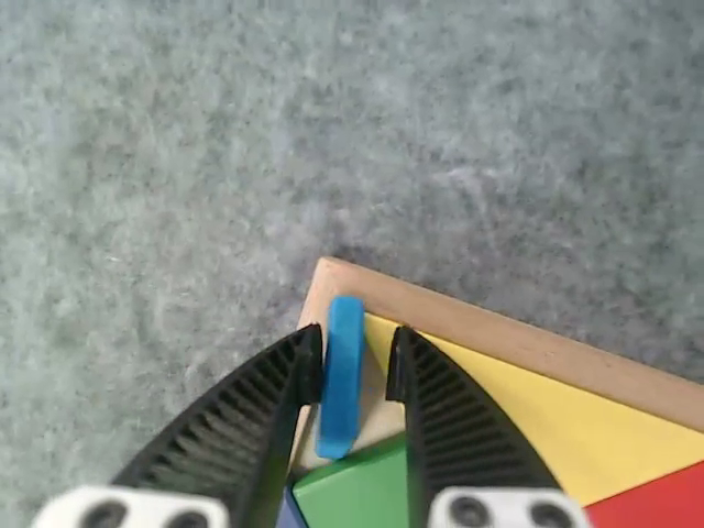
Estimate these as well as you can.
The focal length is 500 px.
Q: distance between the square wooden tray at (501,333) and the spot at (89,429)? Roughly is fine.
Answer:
Approximately 13 cm
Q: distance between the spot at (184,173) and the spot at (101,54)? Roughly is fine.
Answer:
Approximately 4 cm
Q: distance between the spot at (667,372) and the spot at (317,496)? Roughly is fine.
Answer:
Approximately 10 cm
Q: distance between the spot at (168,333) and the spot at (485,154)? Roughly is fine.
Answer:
Approximately 11 cm
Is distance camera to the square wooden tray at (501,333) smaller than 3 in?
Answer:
Nope
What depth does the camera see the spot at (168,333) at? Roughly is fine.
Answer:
Approximately 15 cm
